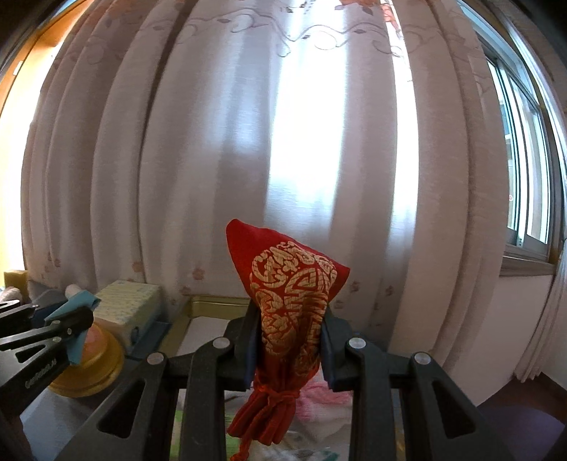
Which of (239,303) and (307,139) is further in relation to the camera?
(239,303)

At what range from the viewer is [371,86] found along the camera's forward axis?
254 mm

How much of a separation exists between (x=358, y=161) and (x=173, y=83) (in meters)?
0.30

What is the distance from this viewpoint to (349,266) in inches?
12.18

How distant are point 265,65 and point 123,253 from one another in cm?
36.5

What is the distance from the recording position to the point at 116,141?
0.816ft

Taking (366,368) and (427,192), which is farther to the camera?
(427,192)

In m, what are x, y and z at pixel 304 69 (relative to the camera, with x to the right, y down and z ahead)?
(0.032, -0.253, 0.280)

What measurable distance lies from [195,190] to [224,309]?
0.19 metres

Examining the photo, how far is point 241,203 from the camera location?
0.938 ft

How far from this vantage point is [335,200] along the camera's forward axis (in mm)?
300

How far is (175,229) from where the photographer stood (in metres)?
0.29

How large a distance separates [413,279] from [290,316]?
0.711 feet

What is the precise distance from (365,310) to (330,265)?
11.00 inches

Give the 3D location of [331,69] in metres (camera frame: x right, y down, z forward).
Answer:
(0.073, -0.249, 0.268)

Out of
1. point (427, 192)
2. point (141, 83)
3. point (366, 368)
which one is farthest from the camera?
point (141, 83)

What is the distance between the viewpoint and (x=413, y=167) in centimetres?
28.9

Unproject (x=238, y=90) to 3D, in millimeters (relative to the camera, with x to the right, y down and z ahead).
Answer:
(-60, -188, 249)

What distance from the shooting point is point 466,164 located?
0.590 feet

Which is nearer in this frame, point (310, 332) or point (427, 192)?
point (310, 332)

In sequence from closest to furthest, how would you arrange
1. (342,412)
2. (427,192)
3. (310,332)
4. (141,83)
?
(310,332) < (342,412) < (427,192) < (141,83)

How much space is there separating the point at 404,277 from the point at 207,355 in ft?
1.17

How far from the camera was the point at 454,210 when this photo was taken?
0.19 metres
